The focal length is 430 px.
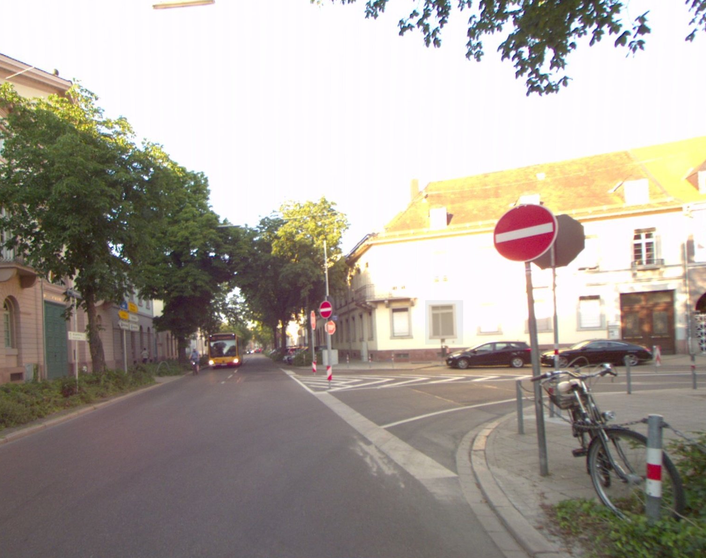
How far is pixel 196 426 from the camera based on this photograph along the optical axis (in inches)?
328

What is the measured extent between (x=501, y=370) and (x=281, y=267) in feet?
55.9

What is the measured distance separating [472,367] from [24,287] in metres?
24.0

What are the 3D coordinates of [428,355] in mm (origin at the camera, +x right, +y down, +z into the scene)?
(4729, 5143, 29571)

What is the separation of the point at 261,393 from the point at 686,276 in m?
25.4

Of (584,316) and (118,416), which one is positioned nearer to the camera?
(118,416)

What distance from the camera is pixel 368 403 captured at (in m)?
11.4

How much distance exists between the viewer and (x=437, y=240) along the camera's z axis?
3053 centimetres

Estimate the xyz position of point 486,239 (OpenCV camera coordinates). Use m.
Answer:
(8.02, -2.28, 30.06)

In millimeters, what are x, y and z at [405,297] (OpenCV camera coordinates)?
(3146, 1312, 29512)

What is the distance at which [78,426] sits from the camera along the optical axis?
8.94m

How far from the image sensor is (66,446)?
6780mm

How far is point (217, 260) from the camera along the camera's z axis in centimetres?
2986

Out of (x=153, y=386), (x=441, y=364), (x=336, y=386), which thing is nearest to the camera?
(x=336, y=386)

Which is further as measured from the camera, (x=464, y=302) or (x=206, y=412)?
(x=464, y=302)

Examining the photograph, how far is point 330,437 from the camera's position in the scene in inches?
287

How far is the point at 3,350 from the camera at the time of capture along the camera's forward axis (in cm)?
1581

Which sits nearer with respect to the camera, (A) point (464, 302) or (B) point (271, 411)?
(B) point (271, 411)

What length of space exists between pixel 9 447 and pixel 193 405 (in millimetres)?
5319

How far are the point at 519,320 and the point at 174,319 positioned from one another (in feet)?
78.1

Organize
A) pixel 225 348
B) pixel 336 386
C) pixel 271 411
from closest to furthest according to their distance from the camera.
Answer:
pixel 271 411 < pixel 336 386 < pixel 225 348

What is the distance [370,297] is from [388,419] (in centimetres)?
2381

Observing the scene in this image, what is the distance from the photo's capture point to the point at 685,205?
2810cm
